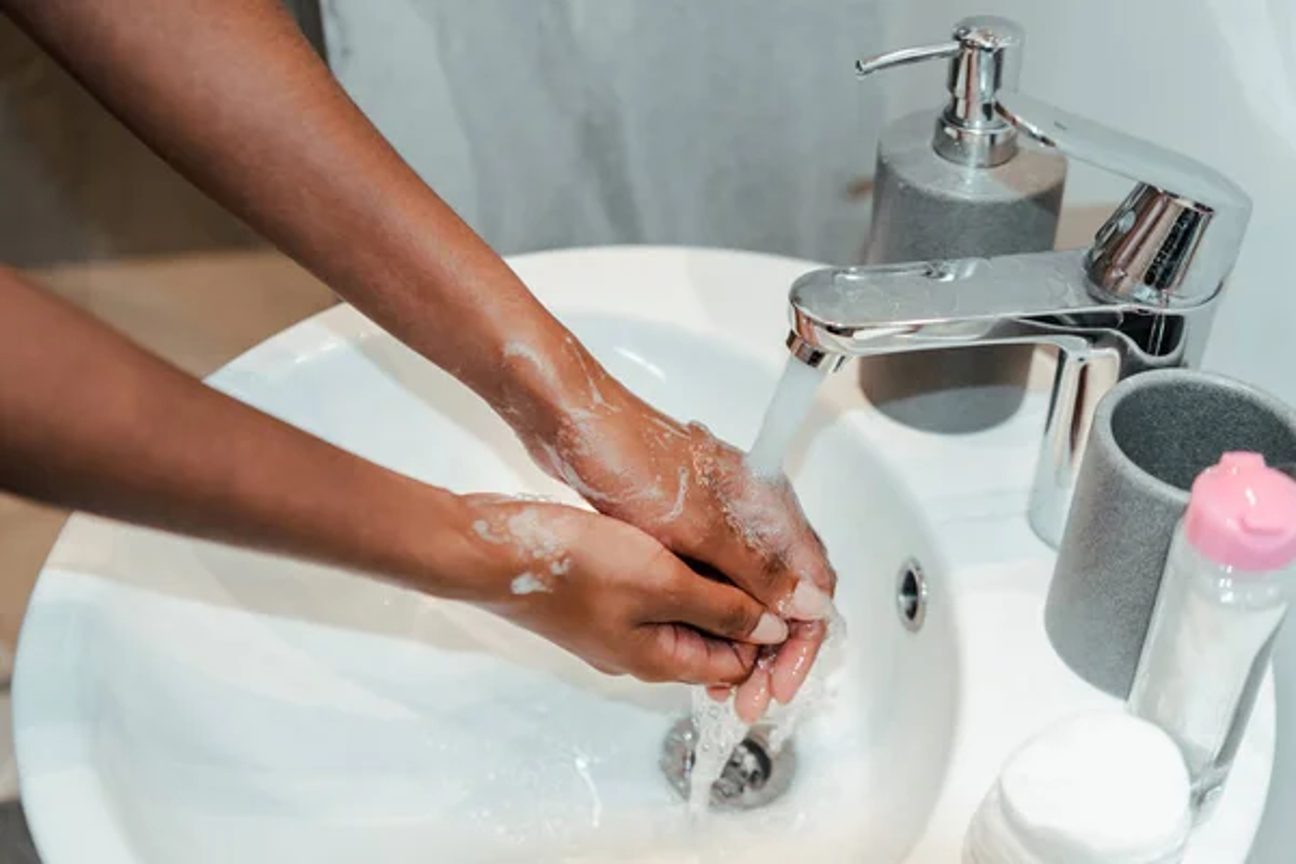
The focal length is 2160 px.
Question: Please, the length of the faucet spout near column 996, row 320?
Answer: Approx. 0.134 metres.

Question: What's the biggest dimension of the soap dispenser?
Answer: Approx. 0.152 metres.

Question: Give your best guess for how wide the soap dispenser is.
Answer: Approx. 0.067 metres.

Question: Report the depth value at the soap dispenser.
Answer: Approx. 0.789 metres.

